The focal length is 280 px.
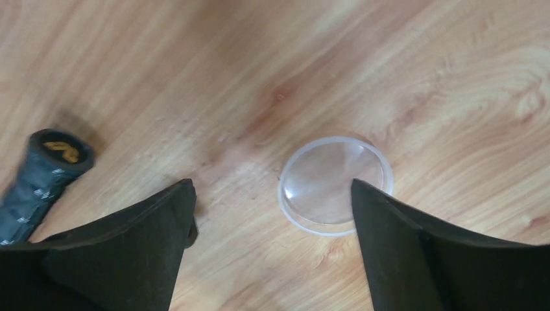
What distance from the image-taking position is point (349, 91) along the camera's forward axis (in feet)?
0.477

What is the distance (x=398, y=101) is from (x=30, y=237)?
0.233m

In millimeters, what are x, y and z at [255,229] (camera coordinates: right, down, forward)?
(-11, 50, 183)

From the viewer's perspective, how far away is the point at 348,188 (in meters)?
0.169

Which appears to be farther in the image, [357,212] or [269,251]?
[269,251]

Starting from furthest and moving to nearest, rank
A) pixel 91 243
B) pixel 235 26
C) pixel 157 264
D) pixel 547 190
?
1. pixel 547 190
2. pixel 235 26
3. pixel 157 264
4. pixel 91 243

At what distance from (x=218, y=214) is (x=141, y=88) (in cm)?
8.8

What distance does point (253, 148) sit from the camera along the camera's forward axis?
160 millimetres

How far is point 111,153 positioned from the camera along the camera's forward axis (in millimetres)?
162

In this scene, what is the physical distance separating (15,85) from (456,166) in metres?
0.249

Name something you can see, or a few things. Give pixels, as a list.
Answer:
- clear round lid (334, 184)

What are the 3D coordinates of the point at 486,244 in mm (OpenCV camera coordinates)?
(48, 20, 62)

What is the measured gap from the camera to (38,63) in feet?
0.466

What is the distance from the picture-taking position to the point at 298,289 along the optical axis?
205 millimetres

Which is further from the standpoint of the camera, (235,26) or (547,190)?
(547,190)

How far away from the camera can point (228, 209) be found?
0.177 m

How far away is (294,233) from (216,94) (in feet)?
0.333

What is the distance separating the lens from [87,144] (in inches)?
6.23
